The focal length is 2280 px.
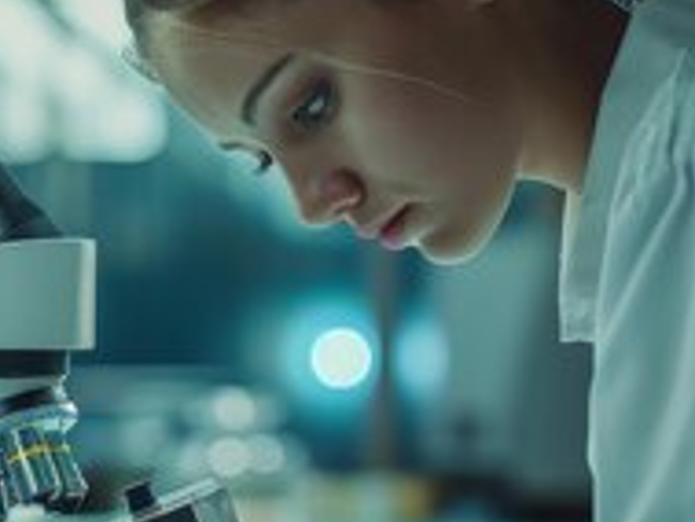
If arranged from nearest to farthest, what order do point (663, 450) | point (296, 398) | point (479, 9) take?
point (663, 450)
point (479, 9)
point (296, 398)

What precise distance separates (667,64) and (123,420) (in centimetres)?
247

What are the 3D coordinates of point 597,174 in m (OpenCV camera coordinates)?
(0.15, -0.05, 1.34)

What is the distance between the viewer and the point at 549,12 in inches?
55.6

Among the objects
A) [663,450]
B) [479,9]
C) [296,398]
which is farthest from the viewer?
[296,398]

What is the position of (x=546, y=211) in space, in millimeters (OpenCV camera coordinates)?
(396, -99, 4539)

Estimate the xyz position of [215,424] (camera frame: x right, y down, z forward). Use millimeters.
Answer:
(-224, 277, 3855)

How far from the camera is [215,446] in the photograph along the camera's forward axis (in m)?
3.64

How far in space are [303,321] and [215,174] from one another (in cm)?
39

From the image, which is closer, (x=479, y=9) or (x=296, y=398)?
(x=479, y=9)

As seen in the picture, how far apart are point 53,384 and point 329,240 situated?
3670mm

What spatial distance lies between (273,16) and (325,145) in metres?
0.09

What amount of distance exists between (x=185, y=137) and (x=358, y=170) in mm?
3142

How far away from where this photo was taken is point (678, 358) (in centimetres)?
108

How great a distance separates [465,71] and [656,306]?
32 cm

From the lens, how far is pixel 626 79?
50.4 inches

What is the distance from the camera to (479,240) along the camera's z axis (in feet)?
4.73

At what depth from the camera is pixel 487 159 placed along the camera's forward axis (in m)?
1.41

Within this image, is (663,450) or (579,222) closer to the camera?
(663,450)

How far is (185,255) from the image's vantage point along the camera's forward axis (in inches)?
201

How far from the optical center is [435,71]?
1.37 metres

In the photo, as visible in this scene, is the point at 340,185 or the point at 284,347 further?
the point at 284,347

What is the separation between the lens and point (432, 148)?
1.38 meters
